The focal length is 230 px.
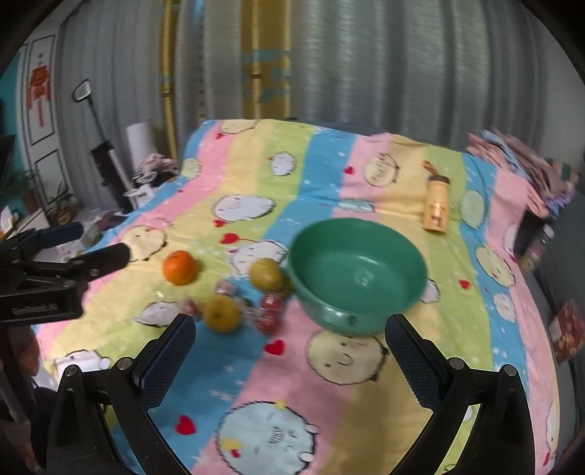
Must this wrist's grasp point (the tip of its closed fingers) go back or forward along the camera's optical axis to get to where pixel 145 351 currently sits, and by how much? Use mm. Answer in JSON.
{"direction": "back", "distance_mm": 59}

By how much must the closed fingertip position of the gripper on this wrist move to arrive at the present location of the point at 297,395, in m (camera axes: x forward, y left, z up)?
(0.094, -0.007, -0.132)

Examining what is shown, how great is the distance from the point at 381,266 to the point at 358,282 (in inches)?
2.13

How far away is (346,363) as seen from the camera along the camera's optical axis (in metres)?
0.255

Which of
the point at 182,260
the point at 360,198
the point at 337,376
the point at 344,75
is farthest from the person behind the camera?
the point at 344,75

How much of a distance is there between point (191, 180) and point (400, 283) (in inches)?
27.49

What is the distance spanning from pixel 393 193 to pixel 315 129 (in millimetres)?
288

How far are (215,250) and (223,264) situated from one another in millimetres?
49

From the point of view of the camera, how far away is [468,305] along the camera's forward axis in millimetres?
311

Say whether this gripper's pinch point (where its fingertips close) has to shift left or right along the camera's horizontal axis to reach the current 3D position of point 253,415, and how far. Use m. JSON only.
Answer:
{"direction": "left", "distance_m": 0.042}

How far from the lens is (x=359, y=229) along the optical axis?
1.262ft

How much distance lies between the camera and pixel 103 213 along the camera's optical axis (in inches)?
56.76

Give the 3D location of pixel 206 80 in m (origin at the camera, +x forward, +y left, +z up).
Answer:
(0.837, 0.419, 0.848)

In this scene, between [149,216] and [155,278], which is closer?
[155,278]

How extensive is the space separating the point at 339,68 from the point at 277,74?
285 millimetres

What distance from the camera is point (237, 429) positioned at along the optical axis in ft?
0.609

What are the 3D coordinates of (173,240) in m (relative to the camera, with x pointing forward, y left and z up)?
(0.470, 0.269, 0.022)

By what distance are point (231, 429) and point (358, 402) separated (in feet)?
0.486

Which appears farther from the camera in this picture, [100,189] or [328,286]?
[100,189]

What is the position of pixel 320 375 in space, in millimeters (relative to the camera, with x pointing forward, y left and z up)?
(243, -36, -153)

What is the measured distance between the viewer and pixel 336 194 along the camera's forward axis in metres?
0.607

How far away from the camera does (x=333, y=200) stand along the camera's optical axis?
615mm

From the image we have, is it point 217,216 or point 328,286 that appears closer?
point 328,286

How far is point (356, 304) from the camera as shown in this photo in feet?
1.099

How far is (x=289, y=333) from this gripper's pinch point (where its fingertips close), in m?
0.187

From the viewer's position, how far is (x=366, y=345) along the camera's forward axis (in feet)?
0.901

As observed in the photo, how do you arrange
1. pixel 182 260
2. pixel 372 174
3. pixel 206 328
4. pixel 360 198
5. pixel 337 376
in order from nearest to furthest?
pixel 337 376 < pixel 206 328 < pixel 182 260 < pixel 372 174 < pixel 360 198
